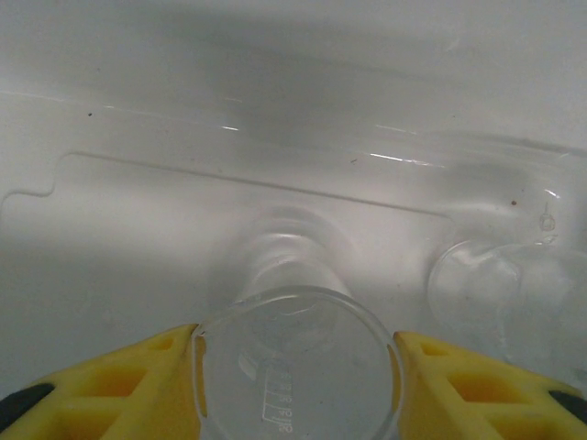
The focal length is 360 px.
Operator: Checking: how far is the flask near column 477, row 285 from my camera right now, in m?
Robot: 0.156 metres
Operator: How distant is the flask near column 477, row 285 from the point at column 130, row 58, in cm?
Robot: 17.8 centimetres
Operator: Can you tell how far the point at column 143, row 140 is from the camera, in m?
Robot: 0.150 metres
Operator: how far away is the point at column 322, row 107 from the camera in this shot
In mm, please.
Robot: 154 millimetres
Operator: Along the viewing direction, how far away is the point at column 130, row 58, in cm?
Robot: 14.9 centimetres
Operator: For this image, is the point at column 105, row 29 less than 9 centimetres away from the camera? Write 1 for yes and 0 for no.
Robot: 0
